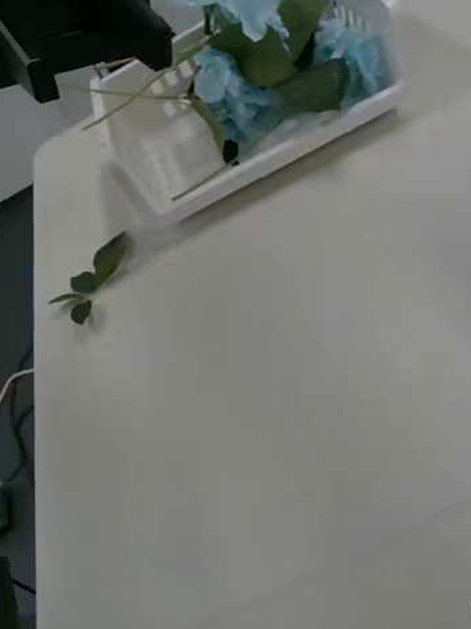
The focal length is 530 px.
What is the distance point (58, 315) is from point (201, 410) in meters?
0.269

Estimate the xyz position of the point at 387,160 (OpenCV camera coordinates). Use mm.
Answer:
(171, -174, 593)

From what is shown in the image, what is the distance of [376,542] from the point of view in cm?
36.7

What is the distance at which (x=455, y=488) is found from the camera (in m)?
0.368

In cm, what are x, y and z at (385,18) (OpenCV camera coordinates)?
(16.7, -32.9, 57.9)

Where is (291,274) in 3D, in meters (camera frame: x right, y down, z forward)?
(0.058, -0.041, 0.546)

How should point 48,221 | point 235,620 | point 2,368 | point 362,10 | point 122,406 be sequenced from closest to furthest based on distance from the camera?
point 235,620 < point 122,406 < point 362,10 < point 48,221 < point 2,368

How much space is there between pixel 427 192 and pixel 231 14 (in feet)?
0.969

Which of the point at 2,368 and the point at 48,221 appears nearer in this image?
the point at 48,221

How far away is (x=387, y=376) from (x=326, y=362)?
5.5cm

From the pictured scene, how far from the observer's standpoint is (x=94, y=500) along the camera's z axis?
18.76 inches

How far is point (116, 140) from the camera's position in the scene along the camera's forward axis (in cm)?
64.3

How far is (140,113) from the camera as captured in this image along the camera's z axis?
2.572ft

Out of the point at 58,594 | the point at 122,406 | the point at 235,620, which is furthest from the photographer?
the point at 122,406

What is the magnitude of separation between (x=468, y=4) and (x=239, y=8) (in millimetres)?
357

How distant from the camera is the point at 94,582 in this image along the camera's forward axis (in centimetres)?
43.0

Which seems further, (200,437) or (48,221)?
(48,221)

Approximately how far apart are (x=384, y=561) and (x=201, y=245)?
39.6 centimetres

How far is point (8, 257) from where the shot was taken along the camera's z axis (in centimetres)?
220.1

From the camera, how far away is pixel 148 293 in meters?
0.616

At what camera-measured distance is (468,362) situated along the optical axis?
16.44 inches

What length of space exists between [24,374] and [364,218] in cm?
147.5
